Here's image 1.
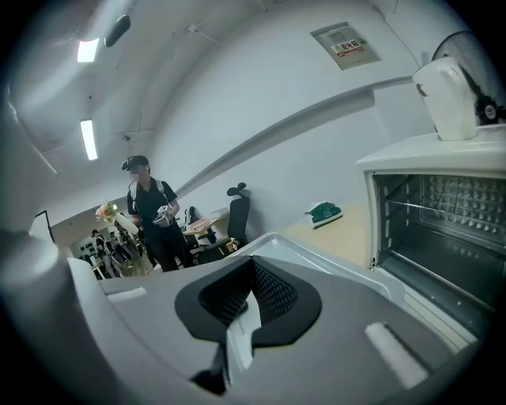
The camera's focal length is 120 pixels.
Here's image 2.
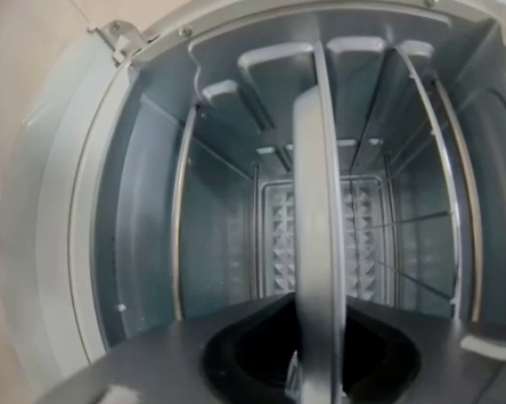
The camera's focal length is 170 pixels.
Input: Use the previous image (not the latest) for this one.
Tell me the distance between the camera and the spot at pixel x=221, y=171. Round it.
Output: About 1.6 m.
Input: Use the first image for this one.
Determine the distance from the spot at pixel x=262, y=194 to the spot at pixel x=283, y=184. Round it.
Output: About 0.3 m.
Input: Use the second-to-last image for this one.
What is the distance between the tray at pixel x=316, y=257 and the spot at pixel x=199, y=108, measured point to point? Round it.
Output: About 1.9 m.
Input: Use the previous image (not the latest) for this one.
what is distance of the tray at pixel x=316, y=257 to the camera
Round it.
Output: About 0.3 m.
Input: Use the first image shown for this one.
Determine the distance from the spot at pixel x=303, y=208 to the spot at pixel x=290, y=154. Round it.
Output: About 0.6 m.
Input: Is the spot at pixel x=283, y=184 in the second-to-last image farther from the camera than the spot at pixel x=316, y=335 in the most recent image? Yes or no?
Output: Yes.
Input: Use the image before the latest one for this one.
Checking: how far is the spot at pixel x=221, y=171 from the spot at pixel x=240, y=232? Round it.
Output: About 0.9 m.
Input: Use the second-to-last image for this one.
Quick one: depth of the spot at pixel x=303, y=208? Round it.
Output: About 1.3 m.
